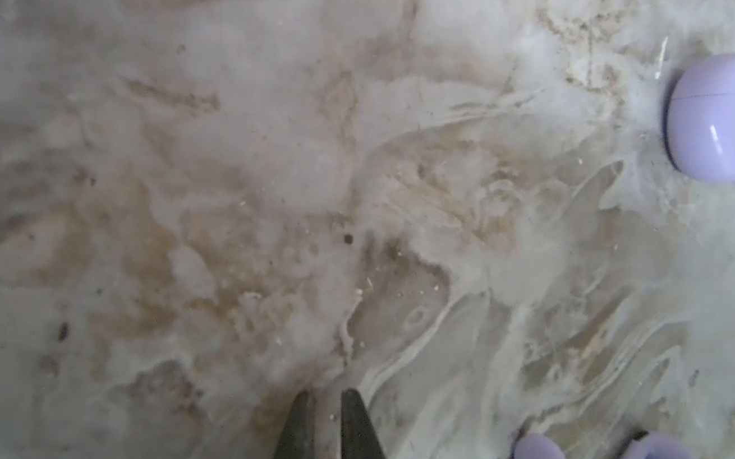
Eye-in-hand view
I'd like the distance from the camera to point column 612, row 409. Round it. Spell it out.
seventeen centimetres
What depth does the camera see the closed lavender case at column 719, row 117 at? Round it. Spell it out.
sixteen centimetres
For my depth test, please say which of point column 557, row 379 and point column 667, row 361 is the farther object.
point column 667, row 361
How far away does point column 106, row 344 sit from the point where this was shot? Round it. Spell it out.
eight centimetres
Camera distance of point column 734, row 69? Round it. Spell it out.
sixteen centimetres
Depth of point column 128, row 93 from the viewer? Round it. Spell it out.
seven centimetres
From this vantage point, how far off is point column 221, row 422? Round it. Spell it out.
nine centimetres
